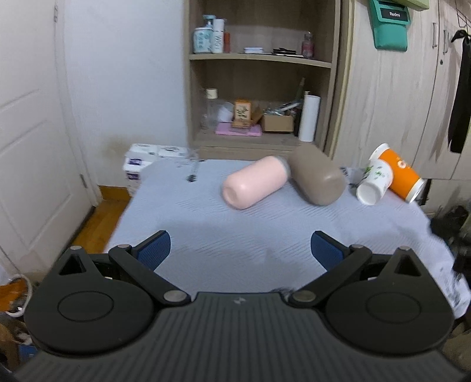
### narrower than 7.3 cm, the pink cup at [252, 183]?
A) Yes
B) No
A) Yes

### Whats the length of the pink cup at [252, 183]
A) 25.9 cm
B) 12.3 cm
B) 12.3 cm

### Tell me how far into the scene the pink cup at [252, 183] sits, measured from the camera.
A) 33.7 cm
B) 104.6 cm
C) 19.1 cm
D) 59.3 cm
A) 33.7 cm

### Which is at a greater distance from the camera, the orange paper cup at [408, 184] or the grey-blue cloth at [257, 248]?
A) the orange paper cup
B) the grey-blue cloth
A) the orange paper cup

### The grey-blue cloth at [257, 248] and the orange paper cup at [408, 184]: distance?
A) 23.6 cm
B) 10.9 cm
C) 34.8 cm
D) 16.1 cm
C) 34.8 cm

